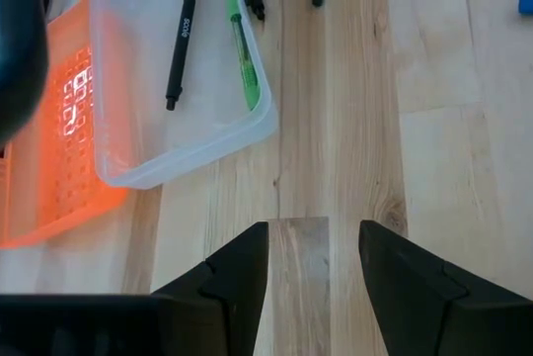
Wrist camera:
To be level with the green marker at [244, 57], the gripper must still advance 16 centimetres.
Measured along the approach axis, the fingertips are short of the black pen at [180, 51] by 19 centimetres.
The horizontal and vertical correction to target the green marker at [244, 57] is 4 centimetres to the left and 6 centimetres up.
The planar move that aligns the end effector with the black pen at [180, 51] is 10 centimetres to the left and 7 centimetres up.
